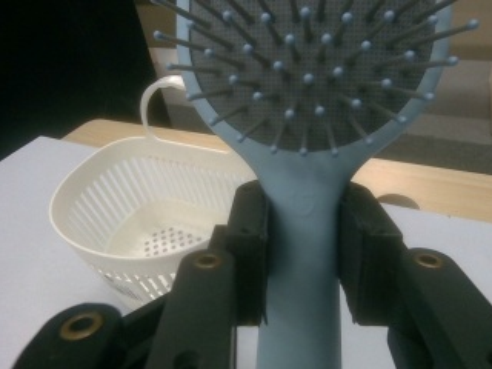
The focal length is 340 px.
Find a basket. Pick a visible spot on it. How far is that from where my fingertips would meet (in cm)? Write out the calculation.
Where the fingertips would meet: pixel (296, 203), depth: about 11.2 cm
Basket: pixel (142, 200), depth: about 32.3 cm
Forward = object depth - fingertip depth = 32.3 - 11.2 = 21.1 cm
Right of the fingertips: about -13.3 cm
Down from the fingertips: about 0.9 cm
Total distance = sqrt(forward^2 + right^2 + down^2) = sqrt(21.1^2 + (-13.3)^2 + 0.9^2) = 25.0 cm
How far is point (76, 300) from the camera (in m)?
0.295
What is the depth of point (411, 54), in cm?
7.6
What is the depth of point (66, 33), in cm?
125.7
